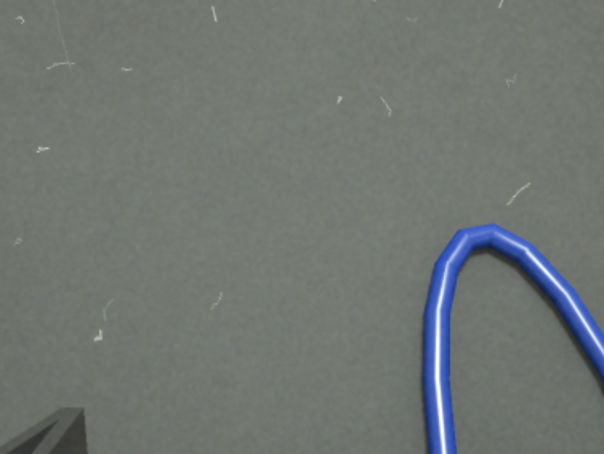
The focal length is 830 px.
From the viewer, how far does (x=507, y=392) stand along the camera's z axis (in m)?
0.187

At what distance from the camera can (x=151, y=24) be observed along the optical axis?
0.716 ft

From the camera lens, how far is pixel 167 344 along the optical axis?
0.185 meters

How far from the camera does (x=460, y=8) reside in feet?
0.758

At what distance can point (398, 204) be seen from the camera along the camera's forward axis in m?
0.203

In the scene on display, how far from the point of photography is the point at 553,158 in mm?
213
